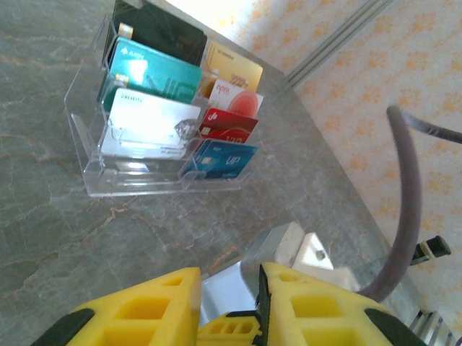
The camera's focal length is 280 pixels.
> Suppose the camera were aimed squarely at the blue credit card seen at x=141, y=68. Which way, right or left, should it pan to center the gold card seen at x=228, y=66?
right
> If you listed the objects in the order a Hebrew reader scans a line, which comes last, the gold card seen at x=228, y=66 or the blue credit card seen at x=141, y=68?
the blue credit card
